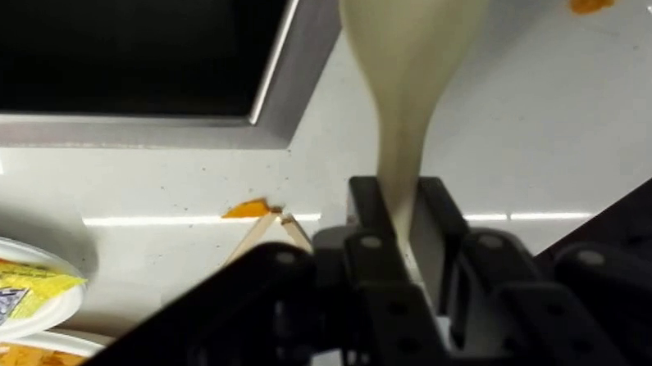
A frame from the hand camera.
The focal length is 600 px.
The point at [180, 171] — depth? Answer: Looks like 23.1 centimetres.
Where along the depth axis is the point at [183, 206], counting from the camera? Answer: Close to 25.7 centimetres.
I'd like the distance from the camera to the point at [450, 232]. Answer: Depth: 14.0 centimetres.
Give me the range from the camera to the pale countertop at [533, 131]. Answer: Somewhere near 25.2 centimetres.
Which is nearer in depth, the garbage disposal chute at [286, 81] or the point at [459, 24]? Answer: The point at [459, 24] sits closer.
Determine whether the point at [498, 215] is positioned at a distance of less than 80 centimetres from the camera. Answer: Yep
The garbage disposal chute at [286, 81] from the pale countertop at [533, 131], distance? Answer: It's about 11.5 centimetres.
